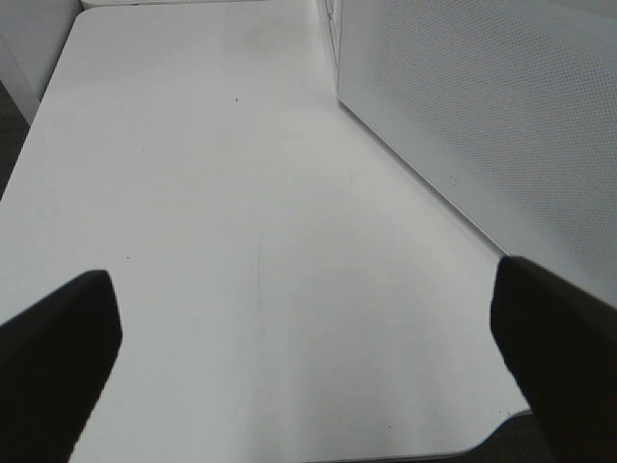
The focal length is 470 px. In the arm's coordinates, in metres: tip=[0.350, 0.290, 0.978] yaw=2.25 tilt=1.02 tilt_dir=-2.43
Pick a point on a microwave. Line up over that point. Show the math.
Microwave: at (482, 116)
Spot straight below the gripper: below the picture
Offset right in the picture ~ 0.129 m
Offset up in the picture ~ 0.227 m
Picture right, in the arm's axes = (cos(yaw), sin(yaw)) = (cos(2.25), sin(2.25)) = (-0.628, 0.778)
Picture up, in the arm's axes = (-sin(yaw), cos(yaw)) = (-0.778, -0.628)
Move = offset right * picture right + offset up * picture up = 0.129 * (-0.628, 0.778) + 0.227 * (-0.778, -0.628) = (-0.258, -0.042) m
Goal = tip + move = (0.350, 0.290) + (-0.258, -0.042) = (0.092, 0.248) m
Distance to move = sqrt((-0.258)**2 + (-0.042)**2) = 0.261 m
Lined up to begin with (within 0.02 m)? 0.261 >= 0.02, so no
